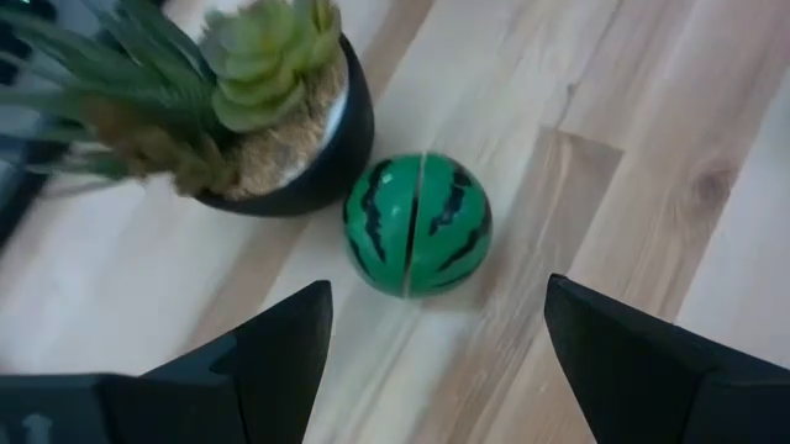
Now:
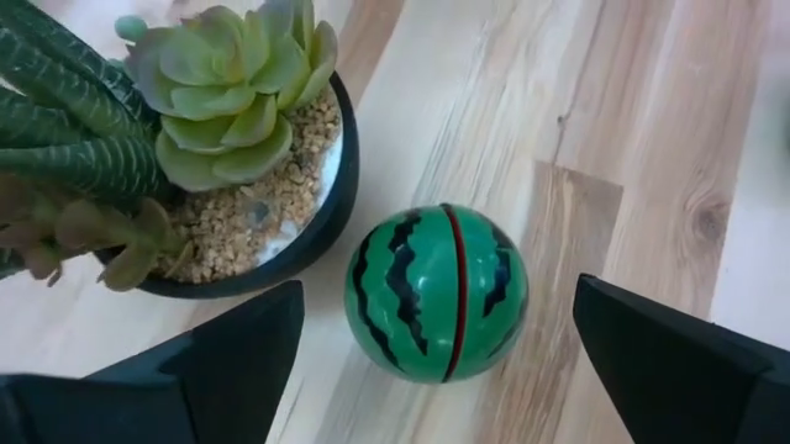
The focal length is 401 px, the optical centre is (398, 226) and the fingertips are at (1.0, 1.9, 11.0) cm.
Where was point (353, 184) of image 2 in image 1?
[355, 133]
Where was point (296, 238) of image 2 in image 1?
[305, 171]
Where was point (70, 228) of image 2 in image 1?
[152, 147]
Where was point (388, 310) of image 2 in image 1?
[359, 226]
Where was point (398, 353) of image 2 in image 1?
[366, 261]
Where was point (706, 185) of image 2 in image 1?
[714, 152]
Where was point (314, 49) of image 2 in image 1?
[325, 25]
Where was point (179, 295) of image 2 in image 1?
[224, 208]
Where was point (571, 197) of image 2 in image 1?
[569, 158]
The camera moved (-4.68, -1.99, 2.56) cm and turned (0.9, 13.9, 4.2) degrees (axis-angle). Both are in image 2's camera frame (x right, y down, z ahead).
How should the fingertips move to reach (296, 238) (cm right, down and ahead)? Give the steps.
Match in image 1: (305, 171)
Lens distortion: small
With the camera's turn undone = (305, 171) rotated by (-0.9, -13.9, -4.2) degrees = (190, 184)
Shift in x = 190 - 296 = -106 px
Pixels from centre = 190 - 398 = -208 px
Depth = (focal length * move right - pixels from centre * move ahead) / shift = (401 * (-4.68) - (-208) * 2.56) / (-106) = (-1876.68 - (-532.48)) / (-106) = -1344.2 / (-106) = 12.7 cm
Right of the camera = (x - centre x) * depth / focal length = (296 - 398) * 12.7 / 401 = -3.2 cm
Down from the camera = (y - centre y) * depth / focal length = (238 - 226) * 12.7 / 401 = 0.4 cm
From the fingertips = (right, down, depth) - fingertips = (-3.2, 0.4, 12.7) - (1.0, 1.9, 11.0) = (-4.2, -1.5, 1.7) cm
If I closed now, would that point be between the fingertips? no
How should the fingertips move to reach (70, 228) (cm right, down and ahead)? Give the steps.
Match in image 1: (152, 147)
Lens distortion: small
With the camera's turn undone = (152, 147) rotated by (-0.9, -13.9, -4.2) degrees = (-14, 163)
Shift in x = -14 - 70 = -84 px
Pixels from centre = -14 - 398 = -412 px
Depth = (focal length * move right - pixels from centre * move ahead) / shift = (401 * (-4.68) - (-412) * 2.56) / (-84) = (-1876.68 - (-1054.72)) / (-84) = -821.96 / (-84) = 9.8 cm
Right of the camera = (x - centre x) * depth / focal length = (70 - 398) * 9.8 / 401 = -8.0 cm
Down from the camera = (y - centre y) * depth / focal length = (228 - 226) * 9.8 / 401 = 0.0 cm
From the fingertips = (right, down, depth) - fingertips = (-8.0, 0.0, 9.8) - (1.0, 1.9, 11.0) = (-9.0, -1.9, -1.2) cm
If I closed now, would that point be between the fingertips? no
